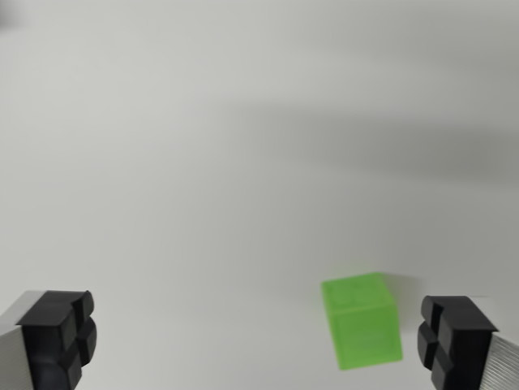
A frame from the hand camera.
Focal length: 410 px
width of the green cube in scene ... 5 centimeters
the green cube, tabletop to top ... 6 centimeters
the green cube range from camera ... 32 centimeters
